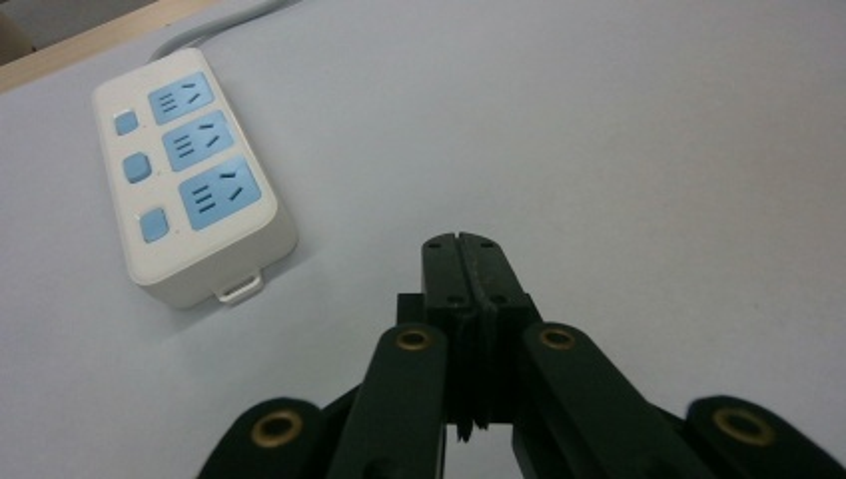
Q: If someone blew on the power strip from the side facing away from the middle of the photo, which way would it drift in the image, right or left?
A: right
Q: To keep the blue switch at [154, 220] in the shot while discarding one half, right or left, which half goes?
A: right
